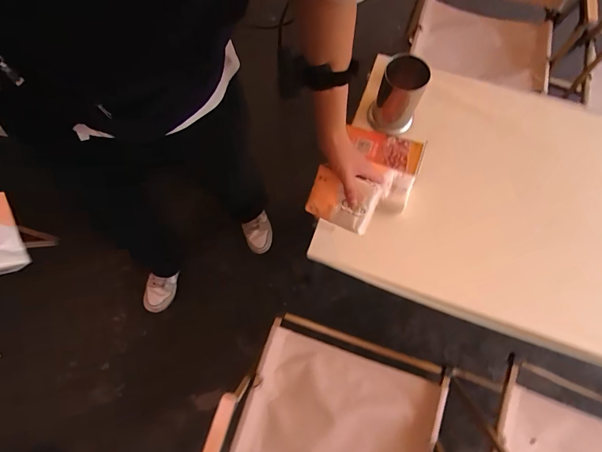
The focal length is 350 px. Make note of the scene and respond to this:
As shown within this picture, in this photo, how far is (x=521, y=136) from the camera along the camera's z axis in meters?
1.36

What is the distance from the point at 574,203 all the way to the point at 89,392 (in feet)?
5.82

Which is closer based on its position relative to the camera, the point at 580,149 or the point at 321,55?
the point at 321,55

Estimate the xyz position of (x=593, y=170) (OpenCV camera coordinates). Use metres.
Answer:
(1.043, -0.198, 1.261)

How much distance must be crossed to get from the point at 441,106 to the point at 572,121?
47.9cm

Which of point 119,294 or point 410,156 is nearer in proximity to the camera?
point 410,156

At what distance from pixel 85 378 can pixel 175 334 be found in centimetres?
29.2

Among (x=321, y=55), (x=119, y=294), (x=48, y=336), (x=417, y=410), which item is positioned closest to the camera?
(x=321, y=55)

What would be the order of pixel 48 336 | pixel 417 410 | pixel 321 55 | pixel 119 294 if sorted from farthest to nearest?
1. pixel 119 294
2. pixel 48 336
3. pixel 417 410
4. pixel 321 55

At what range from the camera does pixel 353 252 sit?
2.568 feet

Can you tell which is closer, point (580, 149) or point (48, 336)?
point (48, 336)

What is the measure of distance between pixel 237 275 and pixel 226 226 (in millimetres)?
179

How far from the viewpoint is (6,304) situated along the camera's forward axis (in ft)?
3.49

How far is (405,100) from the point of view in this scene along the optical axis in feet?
2.56

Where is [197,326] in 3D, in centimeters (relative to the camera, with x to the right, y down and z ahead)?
(-35.3, 34.1, 120.6)

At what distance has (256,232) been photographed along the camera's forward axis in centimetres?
128.1

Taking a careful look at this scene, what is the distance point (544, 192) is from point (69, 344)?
174.9cm

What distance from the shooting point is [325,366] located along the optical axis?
875 mm

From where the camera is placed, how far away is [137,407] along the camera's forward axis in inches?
44.82

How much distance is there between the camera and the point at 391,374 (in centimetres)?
85.7

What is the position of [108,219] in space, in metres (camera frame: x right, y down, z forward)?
(-0.443, -0.014, 0.812)

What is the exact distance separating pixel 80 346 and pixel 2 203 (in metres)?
0.81

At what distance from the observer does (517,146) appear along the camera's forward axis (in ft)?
4.54
